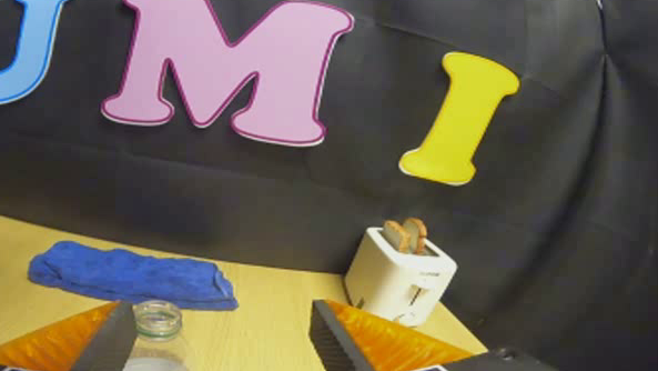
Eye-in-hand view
Q1. What depth does the camera see pixel x=368, y=12 at?
A1. 62.8 centimetres

Q2. Pixel x=182, y=14 is how far from pixel x=41, y=201?
A2. 52.1 centimetres

Q3. What distance is there between pixel x=363, y=53 and pixel x=305, y=84?
A3. 13.4 centimetres

Q4. Is the separation between pixel x=182, y=14 and the camera under 34 centimetres? Yes or no?
A4. No

